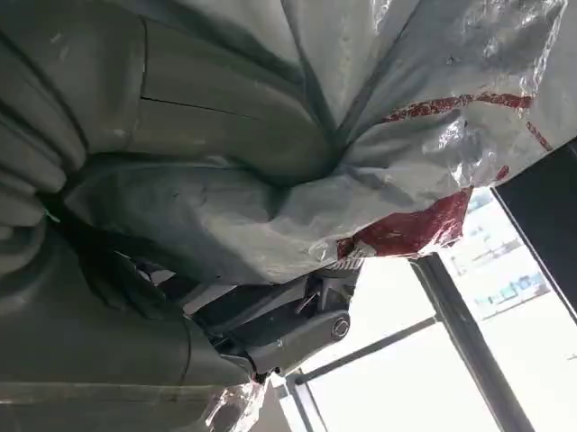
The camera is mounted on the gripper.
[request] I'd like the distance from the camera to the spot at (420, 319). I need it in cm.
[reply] The spot at (420, 319) is at a depth of 275.9 centimeters.
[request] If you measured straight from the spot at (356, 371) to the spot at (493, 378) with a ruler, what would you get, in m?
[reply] distance from the spot at (356, 371) to the spot at (493, 378) is roughly 0.993 meters
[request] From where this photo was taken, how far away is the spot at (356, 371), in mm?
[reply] The estimated depth of the spot at (356, 371) from the camera is 2993 millimeters.
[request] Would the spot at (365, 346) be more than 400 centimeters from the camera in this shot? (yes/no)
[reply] No.
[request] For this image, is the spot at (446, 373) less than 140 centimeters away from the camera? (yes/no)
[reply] No.
